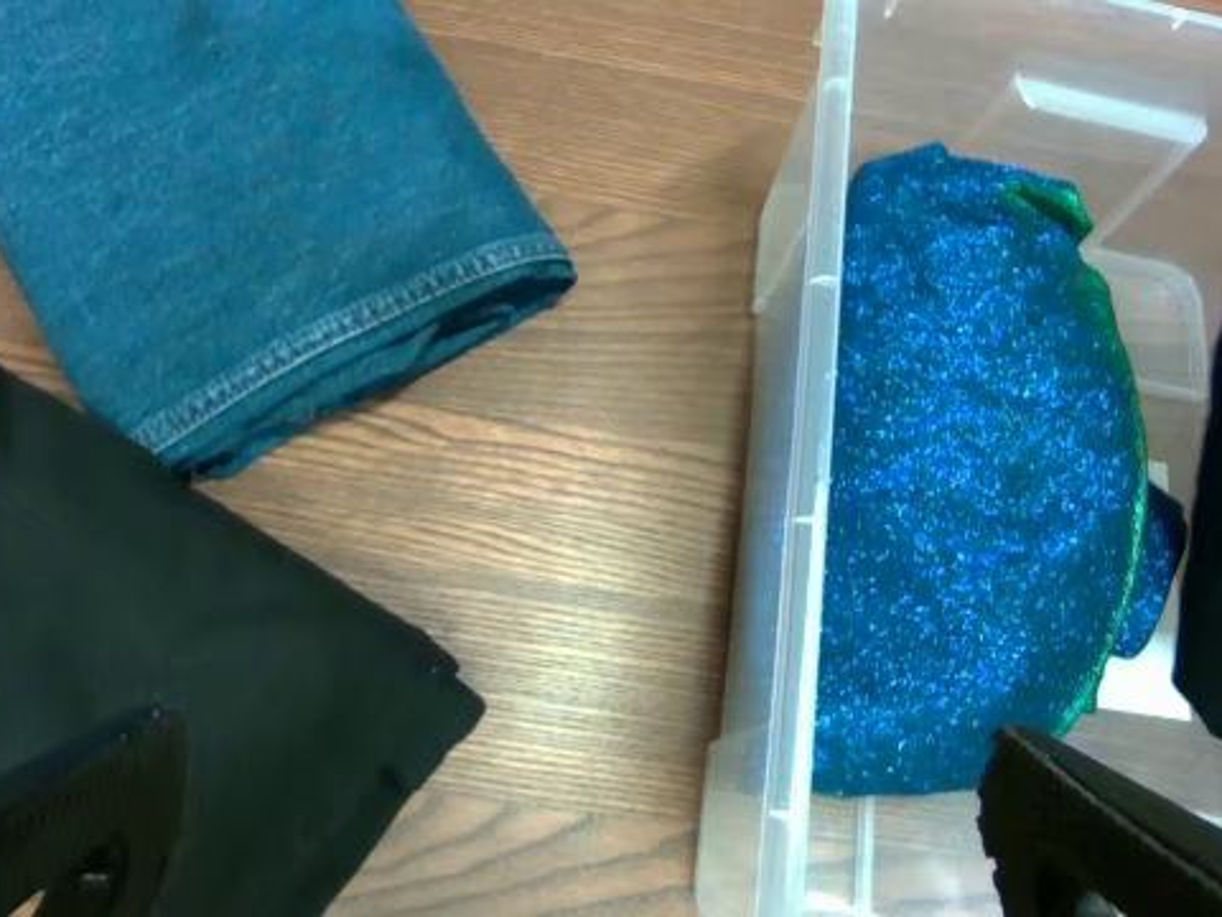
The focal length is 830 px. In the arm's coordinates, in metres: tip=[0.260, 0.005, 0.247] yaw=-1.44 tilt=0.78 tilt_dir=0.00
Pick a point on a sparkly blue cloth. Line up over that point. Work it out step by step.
Sparkly blue cloth: pixel (999, 584)
Going straight down, the gripper lands at: (491, 738)
Gap right in the picture ≈ 0.184 m
Gap up in the picture ≈ 0.056 m
Picture right, in the arm's axes = (cos(yaw), sin(yaw)) = (cos(-1.44), sin(-1.44)) = (0.130, -0.991)
Picture up, in the arm's axes = (-sin(yaw), cos(yaw)) = (0.991, 0.130)
Move = gap right × picture right + gap up × picture up = 0.184 × (0.130, -0.991) + 0.056 × (0.991, 0.130) = (0.079, -0.175) m
Target = tip + move = (0.260, 0.005) + (0.079, -0.175) = (0.339, -0.170) m
Distance to move = √(0.079² + (-0.175)²) = 0.192 m
Lined up before the move (within 0.02 m)? 0.192 ≥ 0.02, so no
